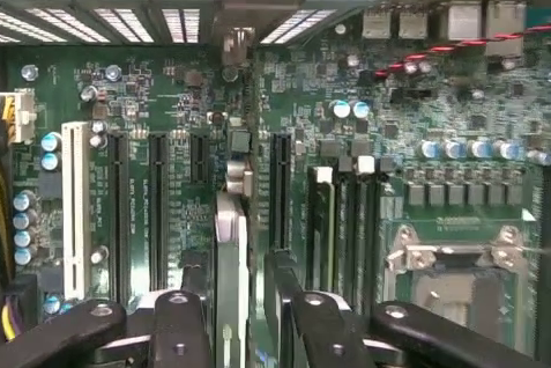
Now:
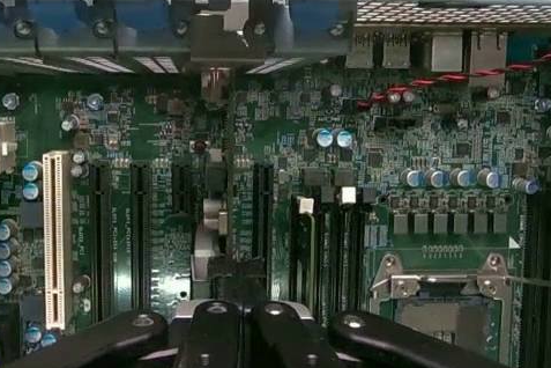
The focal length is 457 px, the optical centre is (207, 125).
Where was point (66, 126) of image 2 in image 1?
[85, 96]
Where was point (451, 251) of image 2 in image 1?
[466, 223]
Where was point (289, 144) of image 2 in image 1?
[305, 115]
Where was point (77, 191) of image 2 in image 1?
[95, 162]
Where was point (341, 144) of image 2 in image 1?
[358, 115]
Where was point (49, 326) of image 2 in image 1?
[67, 297]
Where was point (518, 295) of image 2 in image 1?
[533, 268]
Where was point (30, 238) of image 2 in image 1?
[48, 210]
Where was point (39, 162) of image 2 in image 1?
[58, 133]
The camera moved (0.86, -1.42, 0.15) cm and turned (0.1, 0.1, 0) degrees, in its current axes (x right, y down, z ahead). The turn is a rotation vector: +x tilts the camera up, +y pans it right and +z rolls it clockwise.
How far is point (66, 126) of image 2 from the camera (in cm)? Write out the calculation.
In image 1: (85, 96)
Lens distortion: small
Without the rotation = (85, 96) rotated by (-0.1, -0.1, 0) degrees = (84, 97)
Parallax in y = 97 − 126 = -29 px
Pixels from centre = 97 − 125 = -28 px
Depth = (focal length × move down − pixels from centre × move ahead) ÷ parallax = (457 × (-1.42) − (-28) × 0.15) ÷ (-29) = (-648.94 − (-4.2)) ÷ (-29) = -644.74 ÷ (-29) = 22.2 cm
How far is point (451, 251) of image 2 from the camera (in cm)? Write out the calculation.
In image 1: (466, 223)
Lens distortion: small
Without the rotation = (466, 223) rotated by (-0.1, -0.1, 0) degrees = (465, 224)
Parallax in y = 224 − 251 = -27 px
Pixels from centre = 224 − 125 = 99 px
Depth = (focal length × move down − pixels from centre × move ahead) ÷ parallax = (457 × (-1.42) − 99 × 0.15) ÷ (-27) = (-648.94 − 14.85) ÷ (-27) = -663.79 ÷ (-27) = 24.6 cm
